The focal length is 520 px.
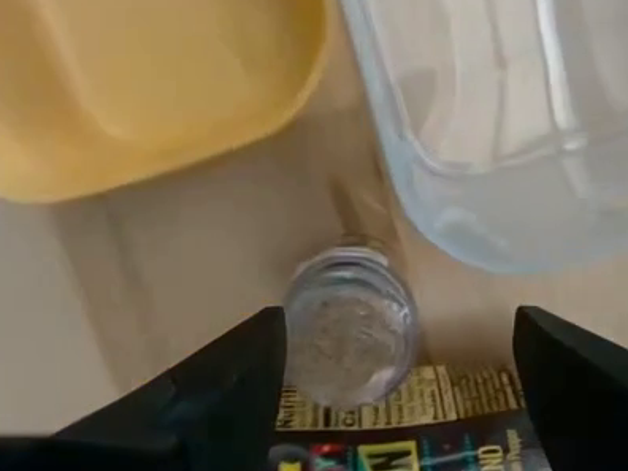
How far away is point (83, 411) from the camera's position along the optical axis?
20.8 cm

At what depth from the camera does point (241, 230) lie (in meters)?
0.188

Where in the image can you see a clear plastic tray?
(598, 116)

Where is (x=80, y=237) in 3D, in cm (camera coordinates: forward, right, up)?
(19.6, -8.5, -0.1)

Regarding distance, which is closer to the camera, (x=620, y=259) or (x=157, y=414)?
(x=157, y=414)

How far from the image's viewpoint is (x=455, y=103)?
0.171m

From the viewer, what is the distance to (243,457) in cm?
6.8

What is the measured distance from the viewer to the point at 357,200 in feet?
0.593

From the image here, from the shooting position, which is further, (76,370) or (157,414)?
(76,370)

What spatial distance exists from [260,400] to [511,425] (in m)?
0.105

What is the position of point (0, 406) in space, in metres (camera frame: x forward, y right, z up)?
(0.213, -0.123, -0.068)

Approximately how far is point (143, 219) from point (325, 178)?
68mm

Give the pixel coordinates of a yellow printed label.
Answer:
(406, 465)

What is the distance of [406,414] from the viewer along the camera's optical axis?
0.516ft

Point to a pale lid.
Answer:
[348, 327]

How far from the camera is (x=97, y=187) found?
13.0 centimetres

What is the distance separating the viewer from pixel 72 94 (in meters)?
0.178

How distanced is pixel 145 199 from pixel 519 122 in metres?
0.133

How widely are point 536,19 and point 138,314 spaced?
0.174m

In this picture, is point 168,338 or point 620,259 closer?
point 620,259
